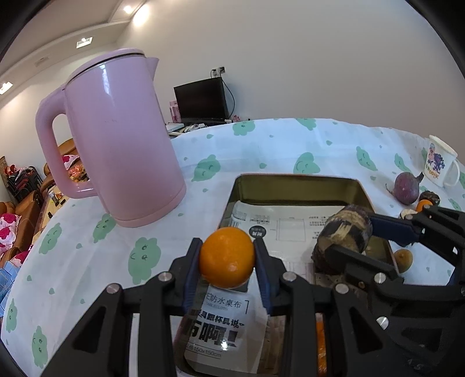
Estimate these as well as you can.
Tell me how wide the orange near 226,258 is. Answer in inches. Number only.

1.3

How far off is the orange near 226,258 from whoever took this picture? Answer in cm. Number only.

9.4

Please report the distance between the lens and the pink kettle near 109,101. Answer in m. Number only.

0.139

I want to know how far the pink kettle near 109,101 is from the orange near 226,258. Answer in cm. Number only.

19.4

